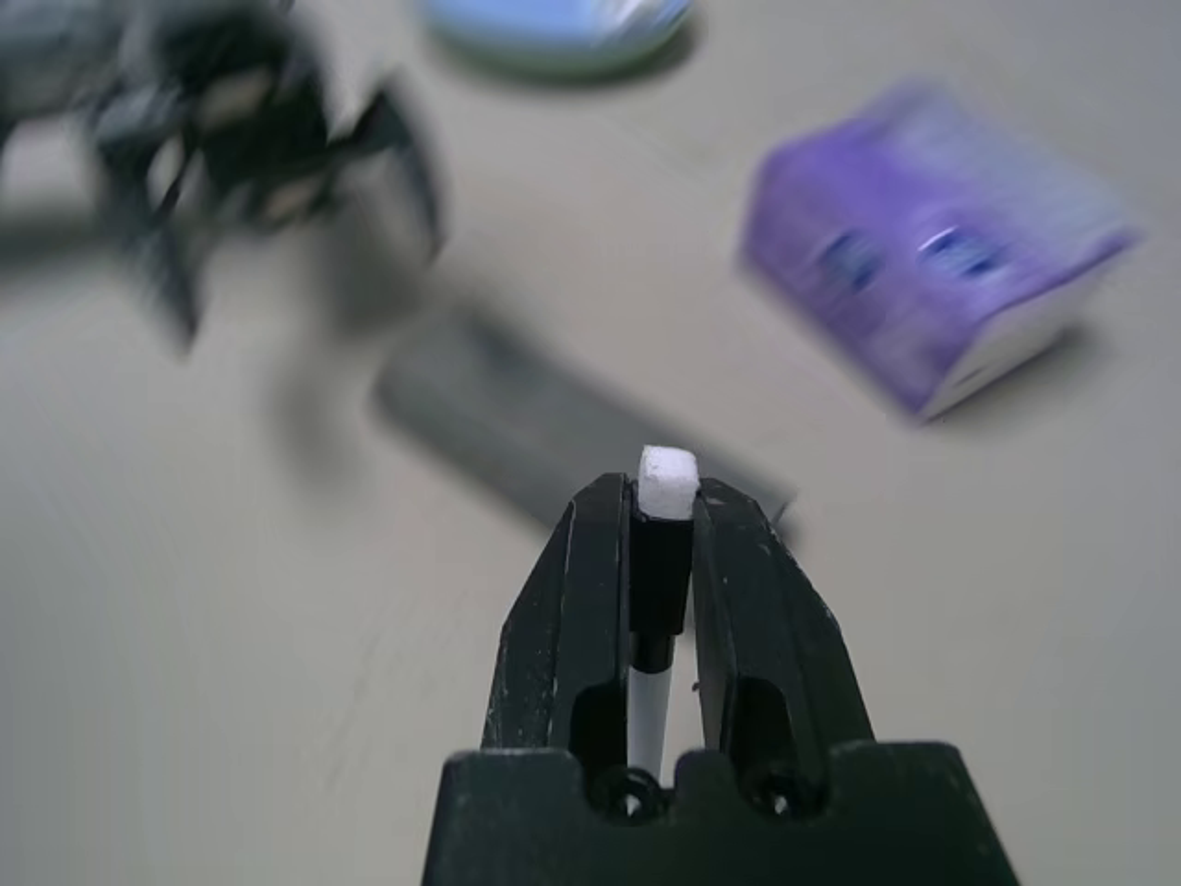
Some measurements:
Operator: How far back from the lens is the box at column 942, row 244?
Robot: Around 10.6 in.
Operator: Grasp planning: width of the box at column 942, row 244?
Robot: Best guess: 5.2 in.
